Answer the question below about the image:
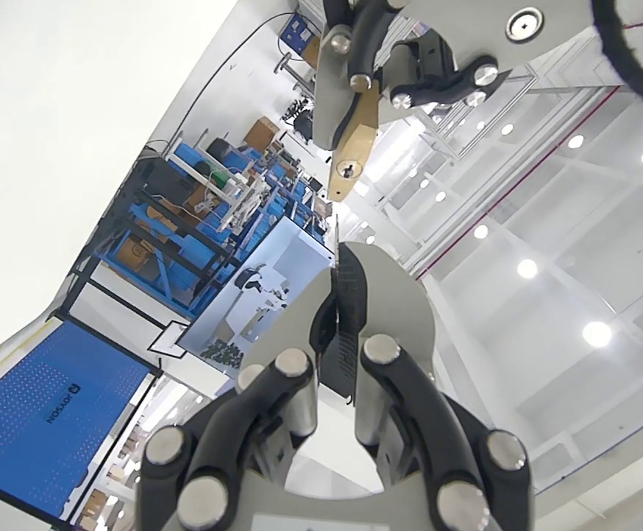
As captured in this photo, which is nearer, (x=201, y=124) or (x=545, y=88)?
(x=201, y=124)

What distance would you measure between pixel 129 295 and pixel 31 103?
3194 mm

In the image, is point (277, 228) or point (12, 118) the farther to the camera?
point (277, 228)

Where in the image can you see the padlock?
(352,148)

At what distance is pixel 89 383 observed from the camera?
299.1 centimetres

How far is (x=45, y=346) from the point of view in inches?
116.75

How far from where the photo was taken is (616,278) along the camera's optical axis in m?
4.501

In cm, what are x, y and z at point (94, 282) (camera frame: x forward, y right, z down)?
(286.6, -185.1, 13.9)

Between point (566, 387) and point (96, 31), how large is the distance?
5733mm

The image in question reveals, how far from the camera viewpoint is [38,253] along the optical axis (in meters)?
0.426

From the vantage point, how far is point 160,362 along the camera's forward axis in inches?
125.16

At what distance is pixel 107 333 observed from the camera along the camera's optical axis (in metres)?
3.296

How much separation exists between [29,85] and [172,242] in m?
2.749

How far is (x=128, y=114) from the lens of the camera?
0.385 m

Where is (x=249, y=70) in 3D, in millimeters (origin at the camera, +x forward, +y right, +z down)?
(3267, -643, -1827)

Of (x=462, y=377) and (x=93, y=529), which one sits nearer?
(x=462, y=377)

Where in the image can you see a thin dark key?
(337, 249)

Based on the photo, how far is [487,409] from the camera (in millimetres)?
5069

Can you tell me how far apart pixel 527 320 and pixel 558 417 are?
1.447 metres
